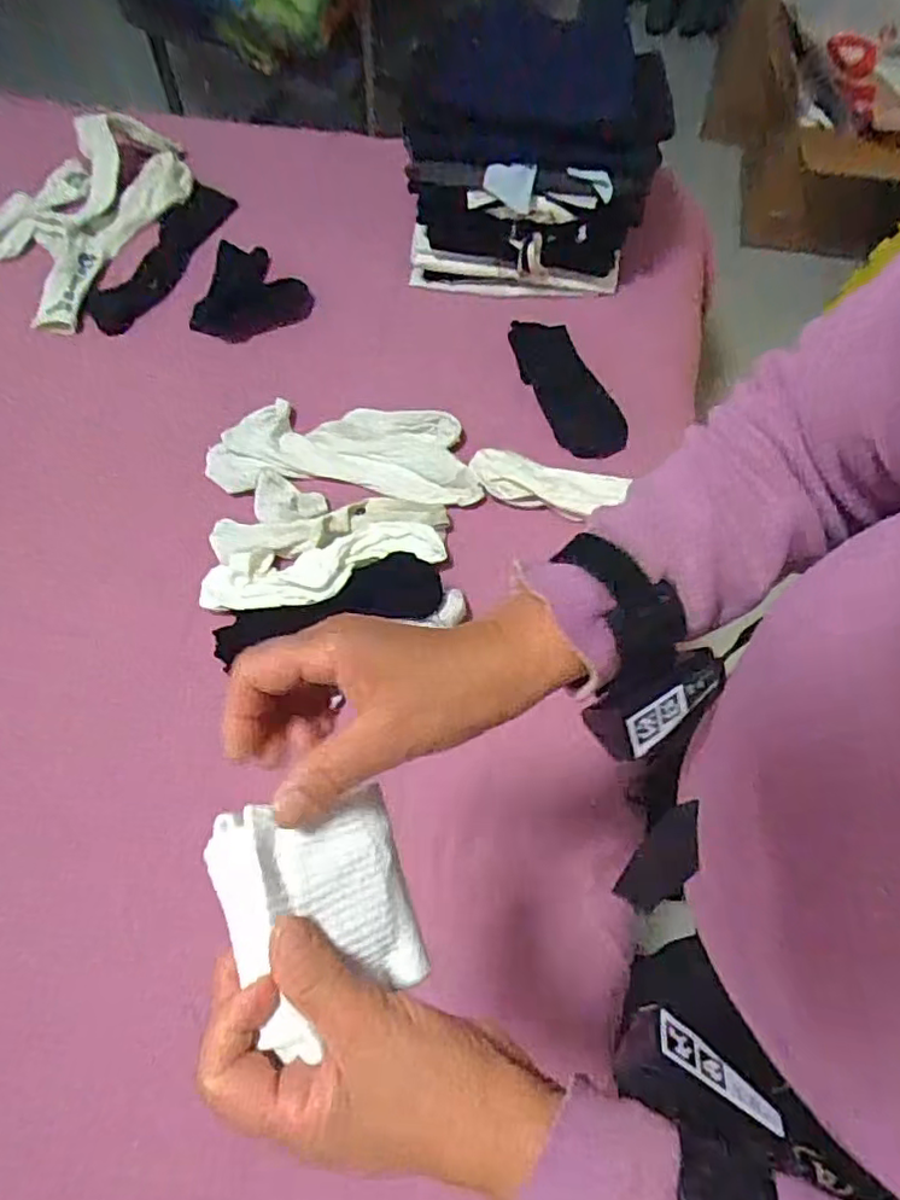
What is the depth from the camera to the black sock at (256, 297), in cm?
94.3
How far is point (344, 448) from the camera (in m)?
0.843
